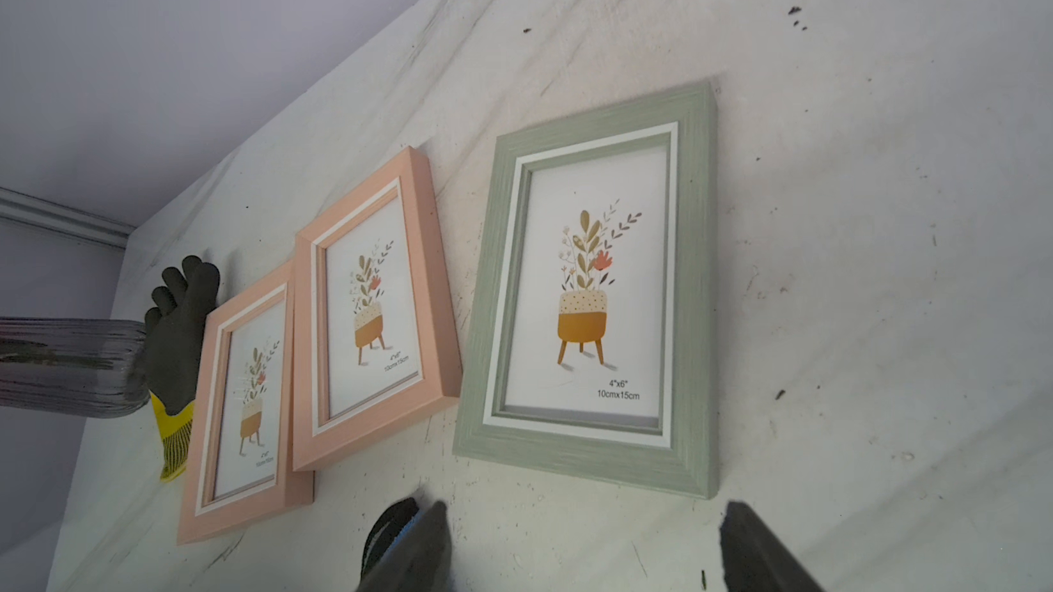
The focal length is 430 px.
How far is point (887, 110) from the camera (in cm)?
20.6
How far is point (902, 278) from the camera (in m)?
0.186
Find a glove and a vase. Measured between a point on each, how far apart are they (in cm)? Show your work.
Glove: pixel (185, 301), depth ≈ 45.0 cm
Vase: pixel (582, 306), depth ≈ 25.6 cm
Difference in the image plane ≈ 41.5 cm
Depth difference = 45.0 - 25.6 = 19.4 cm
Total distance = √(difference in the image plane² + depth difference²) = √(41.5² + 19.4²) = 45.8 cm
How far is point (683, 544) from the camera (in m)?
0.201
